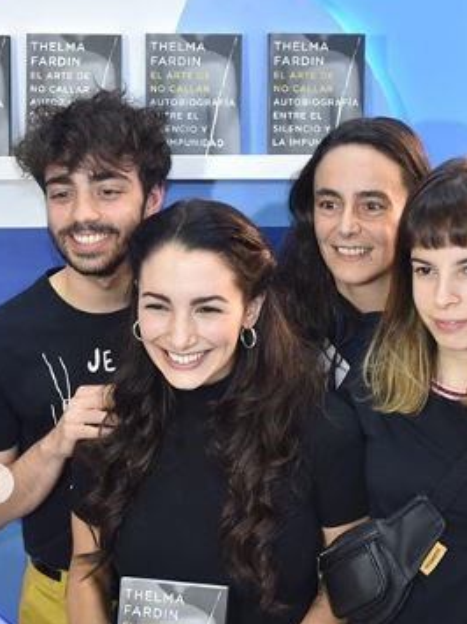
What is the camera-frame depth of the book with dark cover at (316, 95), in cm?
226.2
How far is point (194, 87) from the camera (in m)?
2.268
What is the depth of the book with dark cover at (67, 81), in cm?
224.8
